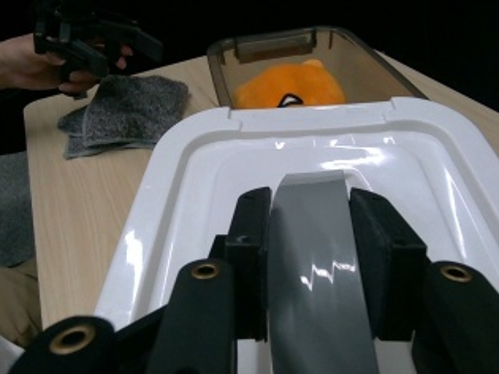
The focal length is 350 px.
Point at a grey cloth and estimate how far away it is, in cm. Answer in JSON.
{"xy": [133, 108], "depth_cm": 47.5}
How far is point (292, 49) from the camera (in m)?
0.409
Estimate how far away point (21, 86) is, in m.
0.446
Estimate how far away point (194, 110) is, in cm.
52.5
